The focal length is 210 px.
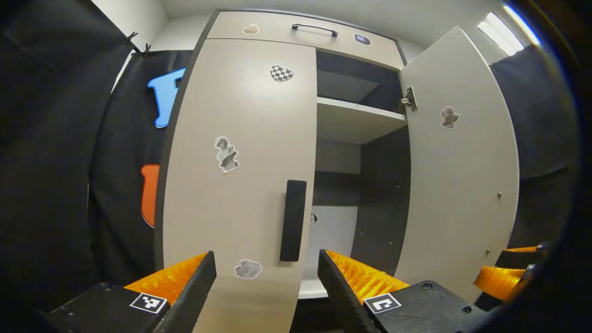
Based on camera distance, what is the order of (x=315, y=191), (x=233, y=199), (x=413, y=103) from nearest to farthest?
(x=233, y=199)
(x=413, y=103)
(x=315, y=191)

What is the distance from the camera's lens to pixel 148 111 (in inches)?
25.31

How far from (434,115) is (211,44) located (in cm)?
45.2

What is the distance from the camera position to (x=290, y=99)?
13.01 inches

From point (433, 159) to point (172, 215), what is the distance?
0.45 meters

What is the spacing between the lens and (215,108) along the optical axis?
0.30m

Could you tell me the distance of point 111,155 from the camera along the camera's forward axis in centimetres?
54.3

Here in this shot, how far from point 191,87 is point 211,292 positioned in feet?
1.30

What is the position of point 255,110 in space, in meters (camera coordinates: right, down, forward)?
(-0.064, -0.102, 0.314)

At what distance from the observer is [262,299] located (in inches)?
10.81

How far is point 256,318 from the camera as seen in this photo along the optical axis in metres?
0.27

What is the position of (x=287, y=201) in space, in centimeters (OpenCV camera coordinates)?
(-1.1, 5.4, 27.6)

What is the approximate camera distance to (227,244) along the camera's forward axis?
0.28 m

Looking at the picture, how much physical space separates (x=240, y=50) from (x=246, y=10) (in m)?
0.18

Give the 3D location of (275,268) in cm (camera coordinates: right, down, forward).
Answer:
(-2.8, 18.1, 28.7)

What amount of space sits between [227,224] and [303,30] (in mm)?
467

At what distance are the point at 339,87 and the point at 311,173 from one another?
1.181ft

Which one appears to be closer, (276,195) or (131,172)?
(276,195)

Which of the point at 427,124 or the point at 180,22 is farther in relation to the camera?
the point at 180,22

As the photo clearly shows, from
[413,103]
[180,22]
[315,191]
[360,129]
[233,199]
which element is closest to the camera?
[233,199]

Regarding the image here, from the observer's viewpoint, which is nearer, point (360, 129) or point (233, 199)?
point (233, 199)

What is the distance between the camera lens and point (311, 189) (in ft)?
1.05

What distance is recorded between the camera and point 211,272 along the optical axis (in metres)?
0.13
